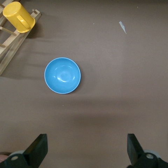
Query: fingertips to the blue bowl seen at (62, 75), full move in tool frame pls
In mm, please.
Result: About 124 millimetres to the left, 69 millimetres up and 383 millimetres forward.
